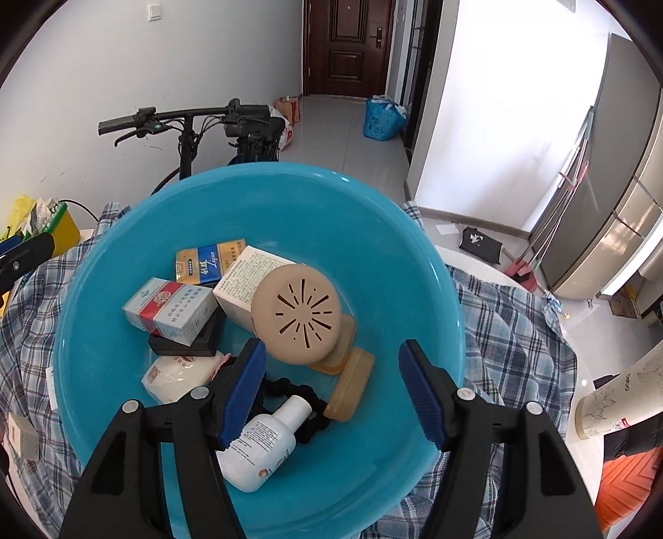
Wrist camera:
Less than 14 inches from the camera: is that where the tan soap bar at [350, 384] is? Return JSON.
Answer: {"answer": true}
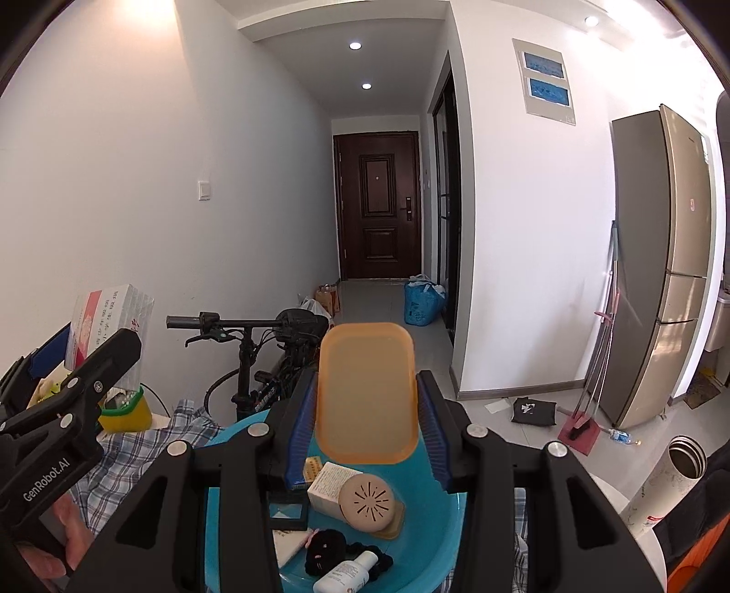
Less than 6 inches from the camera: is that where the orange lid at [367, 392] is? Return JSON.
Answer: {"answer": true}
